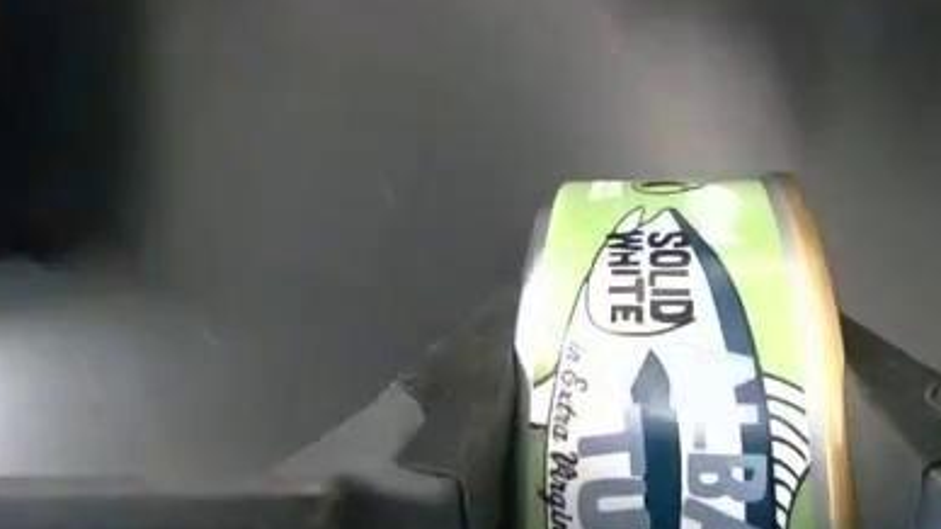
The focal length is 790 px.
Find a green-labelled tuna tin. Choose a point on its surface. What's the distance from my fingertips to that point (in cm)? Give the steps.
Where the fingertips would meet: at (650, 325), depth: about 11.0 cm
Green-labelled tuna tin: at (677, 340), depth: about 7.6 cm
Forward = object depth - fingertip depth = 7.6 - 11.0 = -3.4 cm
Right of the fingertips: about 0.0 cm
Down from the fingertips: about -0.4 cm
Straight-line distance = sqrt(forward^2 + right^2 + down^2) = sqrt((-3.4)^2 + 0.0^2 + (-0.4)^2) = 3.4 cm
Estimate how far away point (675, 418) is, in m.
0.073
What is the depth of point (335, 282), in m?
0.192
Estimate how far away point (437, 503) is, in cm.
5.5
